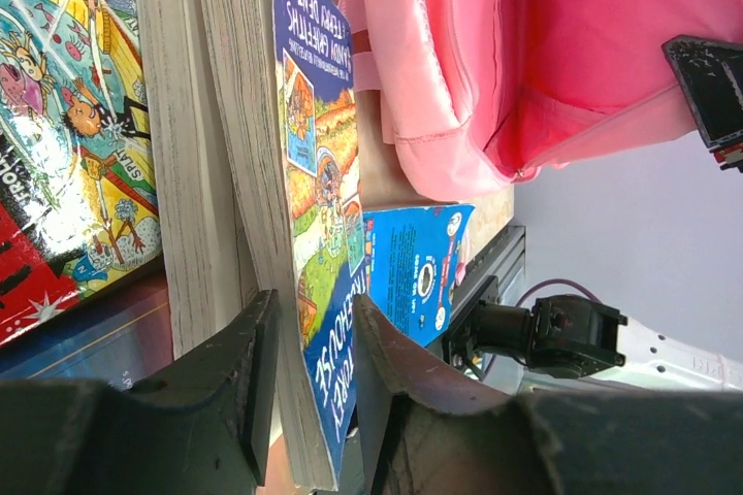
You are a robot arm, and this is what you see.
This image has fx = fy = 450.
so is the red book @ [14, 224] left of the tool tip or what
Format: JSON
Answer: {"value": true}
